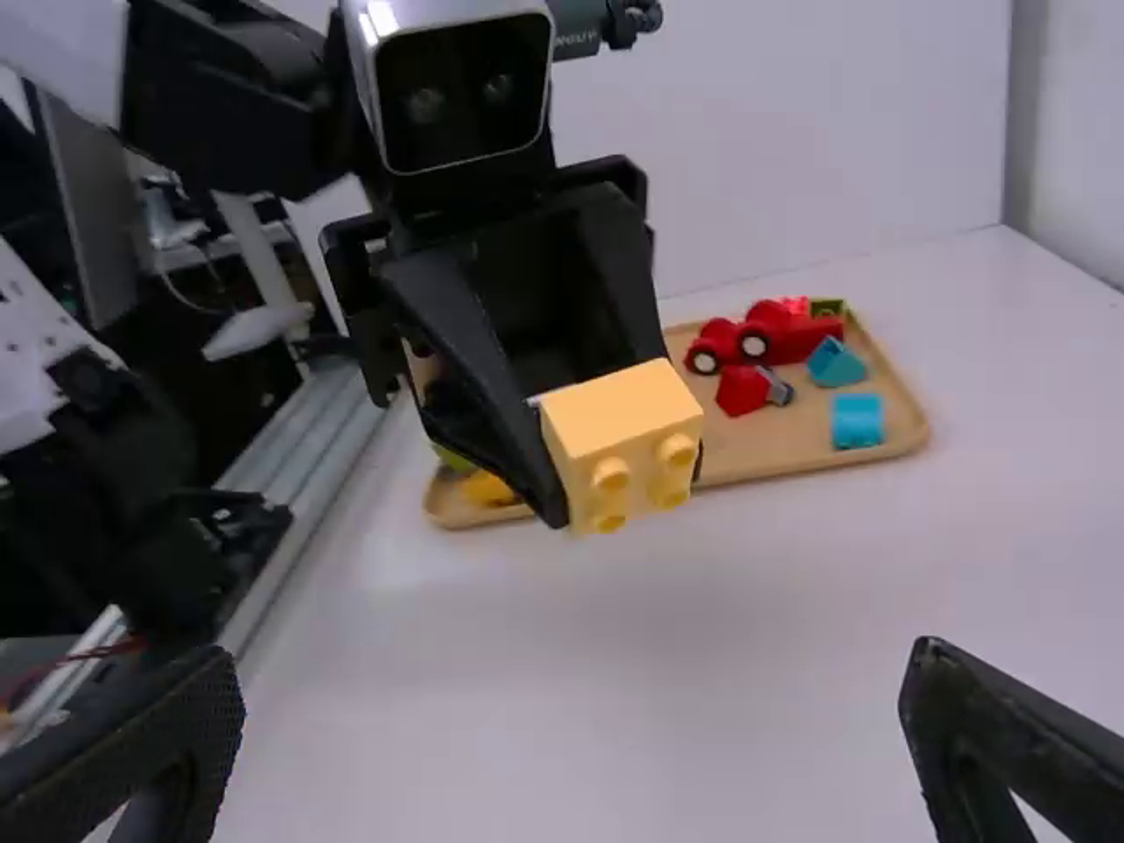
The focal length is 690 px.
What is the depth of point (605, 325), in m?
0.203
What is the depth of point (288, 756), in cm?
38.9
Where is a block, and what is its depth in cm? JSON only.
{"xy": [622, 431], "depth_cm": 15.1}
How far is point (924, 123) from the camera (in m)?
0.698
